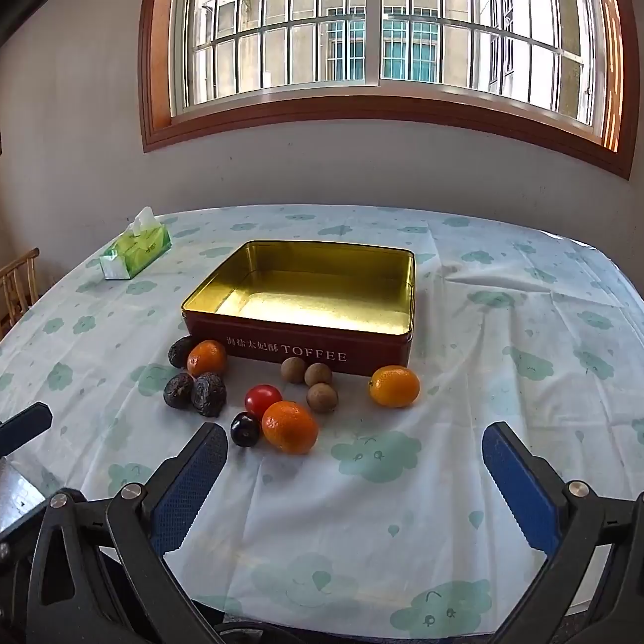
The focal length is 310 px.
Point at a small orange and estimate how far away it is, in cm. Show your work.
Position in the image: (289, 428)
Edge pixels: (265, 411), (314, 444)
Apparent size = sqrt((314 - 265)^2 + (444 - 411)^2) = 59 px
True size ≈ 4.2 cm
Depth = focal length * true size / apparent size = 310 * 4.2 / 59 = 22.1 cm
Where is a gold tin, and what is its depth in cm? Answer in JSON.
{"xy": [336, 305], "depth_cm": 36.8}
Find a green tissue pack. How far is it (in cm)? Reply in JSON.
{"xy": [146, 238], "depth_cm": 45.7}
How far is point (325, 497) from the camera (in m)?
0.191
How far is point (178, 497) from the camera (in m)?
0.066
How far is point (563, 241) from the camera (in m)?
0.595
